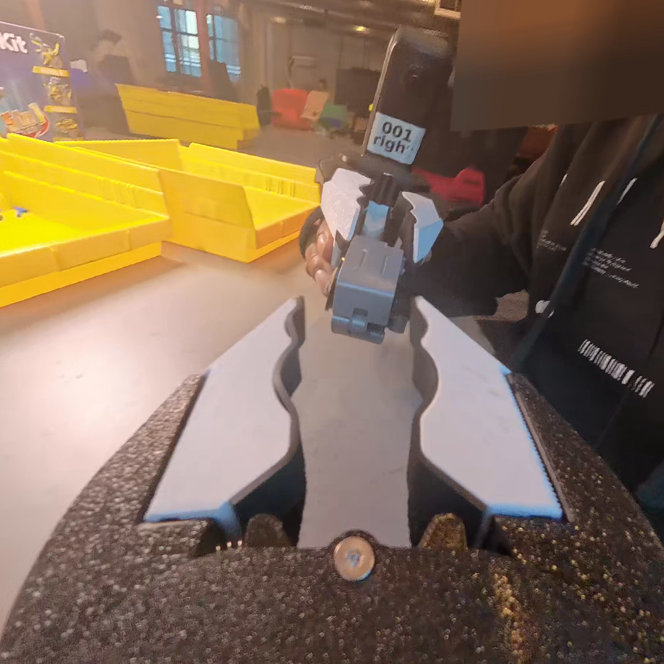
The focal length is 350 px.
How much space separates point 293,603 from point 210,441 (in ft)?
0.127

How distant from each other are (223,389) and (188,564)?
0.141 ft

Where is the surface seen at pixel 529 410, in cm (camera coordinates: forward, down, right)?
(7.9, 1.9, 4.7)

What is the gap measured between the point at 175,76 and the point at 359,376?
4932 millimetres

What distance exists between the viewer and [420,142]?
26.9cm

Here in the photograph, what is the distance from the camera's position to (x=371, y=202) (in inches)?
10.16

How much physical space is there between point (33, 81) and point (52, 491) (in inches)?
24.66

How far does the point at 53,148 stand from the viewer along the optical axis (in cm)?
48.1

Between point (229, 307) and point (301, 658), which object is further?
point (229, 307)

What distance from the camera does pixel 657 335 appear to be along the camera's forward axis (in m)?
0.170

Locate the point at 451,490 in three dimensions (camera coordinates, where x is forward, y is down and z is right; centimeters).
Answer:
(6.5, 3.1, 2.4)

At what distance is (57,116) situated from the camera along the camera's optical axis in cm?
58.7

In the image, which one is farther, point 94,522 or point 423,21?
point 423,21

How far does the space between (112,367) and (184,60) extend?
537.6 centimetres

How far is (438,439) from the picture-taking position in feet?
0.241

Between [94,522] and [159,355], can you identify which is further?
[159,355]

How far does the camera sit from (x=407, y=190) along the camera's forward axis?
25.2cm

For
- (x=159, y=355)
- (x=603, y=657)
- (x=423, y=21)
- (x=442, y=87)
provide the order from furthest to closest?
1. (x=423, y=21)
2. (x=159, y=355)
3. (x=442, y=87)
4. (x=603, y=657)

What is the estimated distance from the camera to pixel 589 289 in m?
0.222

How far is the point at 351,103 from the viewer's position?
3.957 metres

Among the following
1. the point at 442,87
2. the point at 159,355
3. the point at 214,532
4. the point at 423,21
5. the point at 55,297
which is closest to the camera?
the point at 214,532

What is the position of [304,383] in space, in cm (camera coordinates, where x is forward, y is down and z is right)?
(29.3, 4.3, -2.1)

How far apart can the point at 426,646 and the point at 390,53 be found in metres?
0.295
